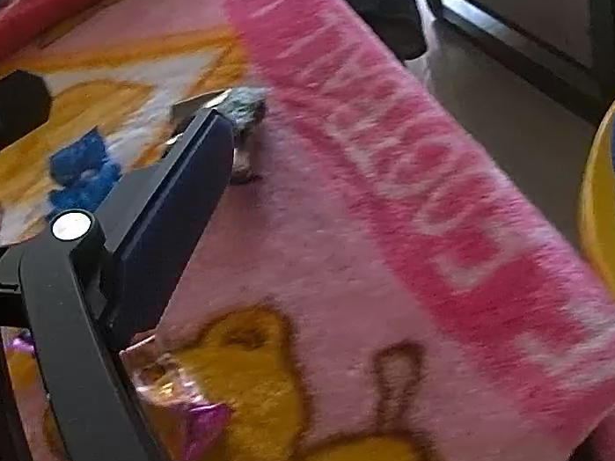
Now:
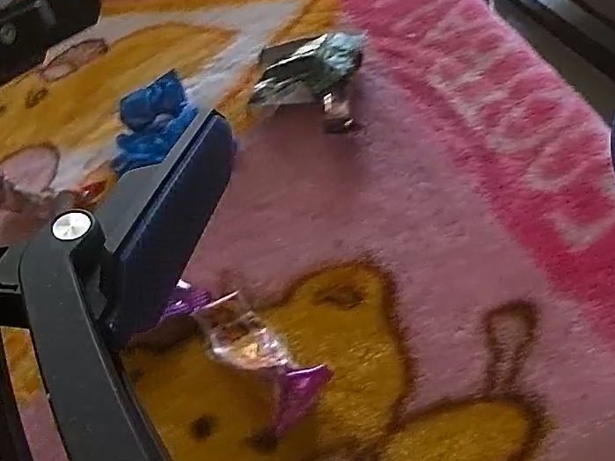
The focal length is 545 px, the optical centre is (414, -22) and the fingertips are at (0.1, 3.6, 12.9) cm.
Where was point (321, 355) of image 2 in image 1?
[230, 392]
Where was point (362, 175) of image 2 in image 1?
[263, 224]
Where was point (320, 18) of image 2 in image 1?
[230, 71]
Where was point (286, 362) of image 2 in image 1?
[197, 400]
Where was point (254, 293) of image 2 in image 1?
[170, 336]
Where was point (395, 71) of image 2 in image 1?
[296, 121]
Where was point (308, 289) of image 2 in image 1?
[217, 331]
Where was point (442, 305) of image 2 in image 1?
[335, 346]
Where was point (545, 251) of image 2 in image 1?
[430, 294]
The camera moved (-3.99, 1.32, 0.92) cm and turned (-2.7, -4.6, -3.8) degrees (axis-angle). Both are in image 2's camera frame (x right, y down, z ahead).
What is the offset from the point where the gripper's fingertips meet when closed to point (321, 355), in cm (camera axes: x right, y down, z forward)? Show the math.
Match in image 1: (230, 392)
Lens distortion: too large to triangulate
Estimated depth ≈ 18.5 cm
Right of the camera ≈ -3.9 cm
Down from the camera ≈ 15.8 cm
From the fingertips = (right, down, depth) - fingertips = (-3.9, 15.8, 18.5) - (0.1, 3.6, 12.9) = (-4.0, 12.2, 5.6) cm
Between the fingers? no
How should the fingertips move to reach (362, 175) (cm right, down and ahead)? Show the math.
Match in image 1: (263, 224)
Lens distortion: too large to triangulate
Estimated depth ≈ 26.2 cm
Right of the camera ≈ -2.7 cm
Down from the camera ≈ 10.0 cm
From the fingertips = (right, down, depth) - fingertips = (-2.7, 10.0, 26.2) - (0.1, 3.6, 12.9) = (-2.8, 6.4, 13.3) cm
Between the fingers? no
